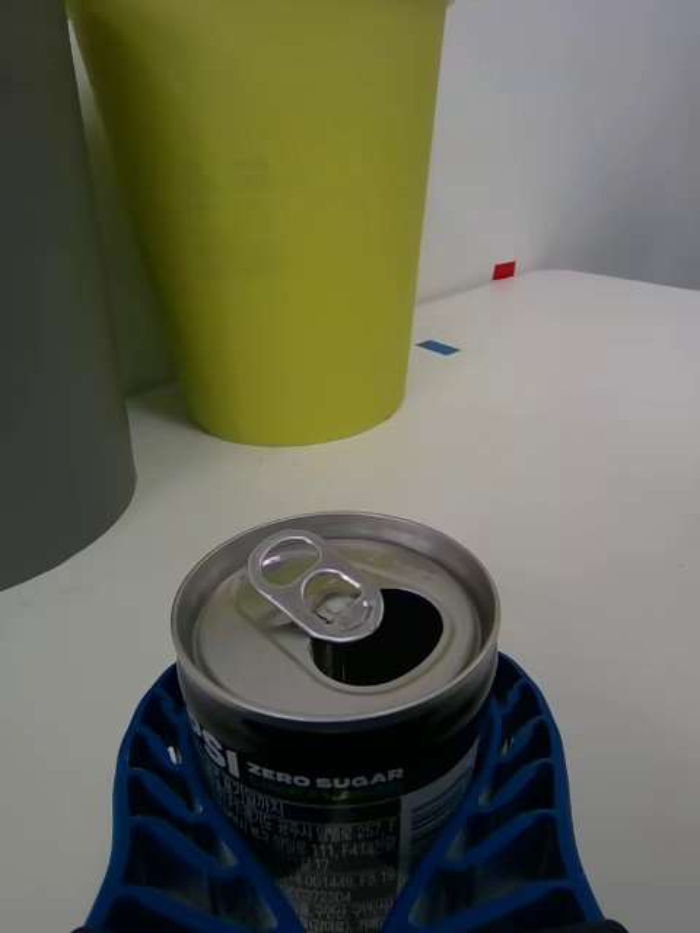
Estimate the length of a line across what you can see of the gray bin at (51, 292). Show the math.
Physical span ~ 22.0 cm
Opposite edges: (67, 35), (67, 557)
Apparent span = 557 - 35 = 522 px
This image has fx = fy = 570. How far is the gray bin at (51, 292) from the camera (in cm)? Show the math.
Distance from the camera = focal length * physical span / apparent span = 570 * 22.0 / 522 = 24.0 cm
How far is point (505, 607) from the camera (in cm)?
23.3
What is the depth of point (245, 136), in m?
0.260
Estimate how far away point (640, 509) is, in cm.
28.5
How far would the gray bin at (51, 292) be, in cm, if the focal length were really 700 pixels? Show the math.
Distance from the camera = focal length * physical span / apparent span = 700 * 22.0 / 522 = 29.5 cm
